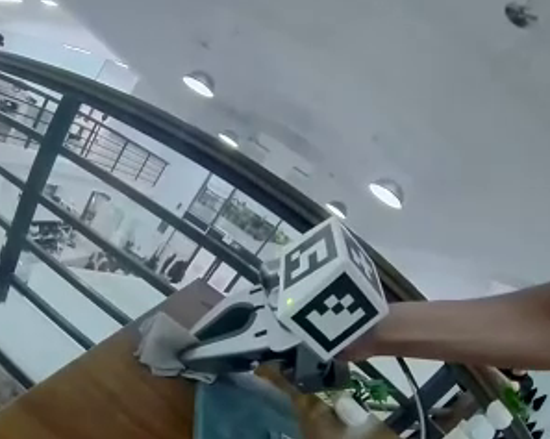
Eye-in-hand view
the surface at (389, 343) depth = 27.3cm
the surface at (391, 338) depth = 27.2cm
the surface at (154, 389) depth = 19.3cm
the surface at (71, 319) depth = 77.5cm
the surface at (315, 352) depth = 22.5cm
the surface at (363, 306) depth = 22.0cm
